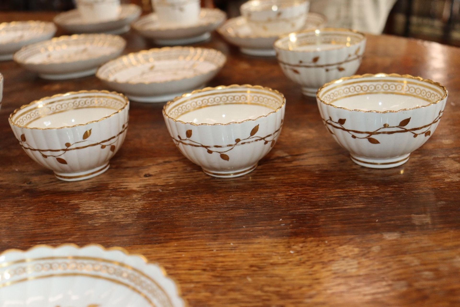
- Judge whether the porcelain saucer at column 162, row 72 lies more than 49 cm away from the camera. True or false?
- true
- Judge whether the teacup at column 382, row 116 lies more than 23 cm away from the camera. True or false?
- true
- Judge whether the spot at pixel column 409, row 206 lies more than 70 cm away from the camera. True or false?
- false
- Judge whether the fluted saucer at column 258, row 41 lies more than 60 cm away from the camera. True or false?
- true
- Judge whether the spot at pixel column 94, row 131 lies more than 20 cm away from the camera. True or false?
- true
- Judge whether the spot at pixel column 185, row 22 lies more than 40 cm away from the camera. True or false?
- true
